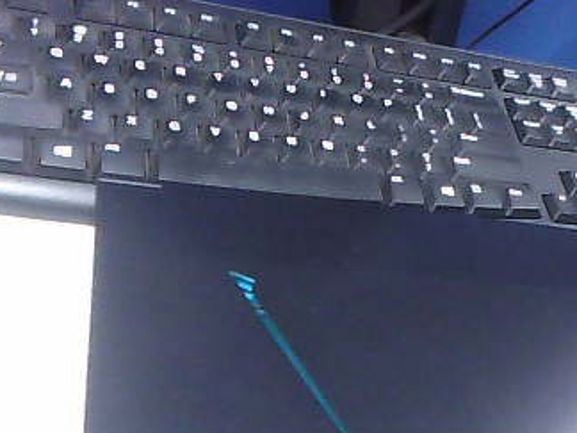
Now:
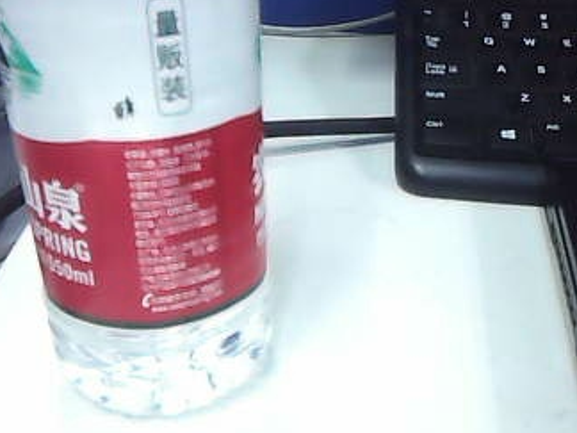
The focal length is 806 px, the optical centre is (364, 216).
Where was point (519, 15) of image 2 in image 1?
[93, 30]
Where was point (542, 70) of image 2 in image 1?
[109, 89]
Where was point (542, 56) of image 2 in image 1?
[112, 75]
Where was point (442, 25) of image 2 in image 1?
[5, 30]
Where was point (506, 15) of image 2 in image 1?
[80, 28]
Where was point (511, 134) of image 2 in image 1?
[67, 151]
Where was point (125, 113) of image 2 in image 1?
out of view
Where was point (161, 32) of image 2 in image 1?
out of view
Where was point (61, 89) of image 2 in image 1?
out of view
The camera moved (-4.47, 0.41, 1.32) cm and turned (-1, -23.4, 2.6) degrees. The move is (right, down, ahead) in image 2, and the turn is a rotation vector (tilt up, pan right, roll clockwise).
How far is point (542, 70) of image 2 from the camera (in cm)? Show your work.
Match in image 1: (109, 89)
Lens distortion: small
Corrected for the turn = (109, 89) rotated by (1, 23.4, -2.6) degrees = (441, 84)
Parallax in x = 441 − 542 = -101 px
Pixels from centre = 441 − 364 = 77 px
Depth = (focal length × move right − pixels from centre × move ahead) / parallax = (806 × (-4.47) − 77 × 1.32) / (-101) = (-3602.82 − 101.64) / (-101) = -3704.46 / (-101) = 36.7 cm
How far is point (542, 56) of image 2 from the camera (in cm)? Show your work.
Match in image 1: (112, 75)
Lens distortion: small
Corrected for the turn = (112, 75) rotated by (1, 23.4, -2.6) degrees = (443, 70)
Parallax in x = 443 − 542 = -99 px
Pixels from centre = 443 − 364 = 79 px
Depth = (focal length × move right − pixels from centre × move ahead) / parallax = (806 × (-4.47) − 79 × 1.32) / (-99) = (-3602.82 − 104.28) / (-99) = -3707.1 / (-99) = 37.4 cm
